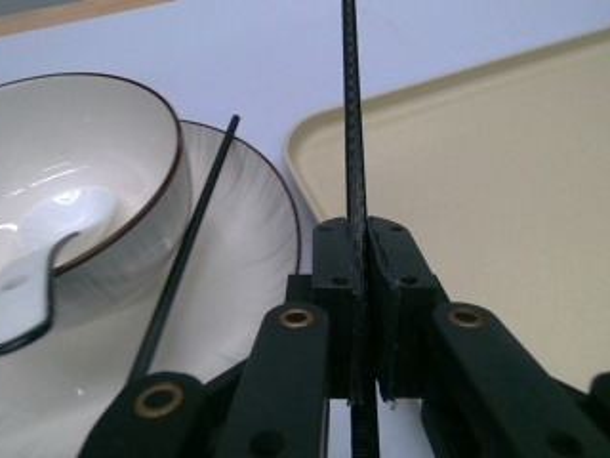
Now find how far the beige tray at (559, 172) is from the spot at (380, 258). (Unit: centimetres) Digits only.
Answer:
19.7
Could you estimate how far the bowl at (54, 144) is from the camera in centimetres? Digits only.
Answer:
19.2
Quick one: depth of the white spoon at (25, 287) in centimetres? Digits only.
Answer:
10.4
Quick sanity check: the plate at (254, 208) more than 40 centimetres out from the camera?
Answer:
no
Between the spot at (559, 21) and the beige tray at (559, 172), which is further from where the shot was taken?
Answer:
spot at (559, 21)
